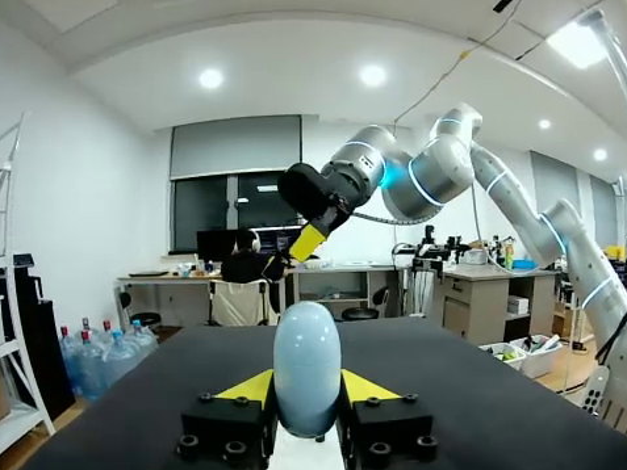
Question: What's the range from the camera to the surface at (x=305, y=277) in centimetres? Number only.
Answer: 280

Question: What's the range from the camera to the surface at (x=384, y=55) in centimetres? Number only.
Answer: 182

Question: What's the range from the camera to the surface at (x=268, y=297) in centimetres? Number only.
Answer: 193

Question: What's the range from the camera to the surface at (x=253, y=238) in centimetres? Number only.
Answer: 203

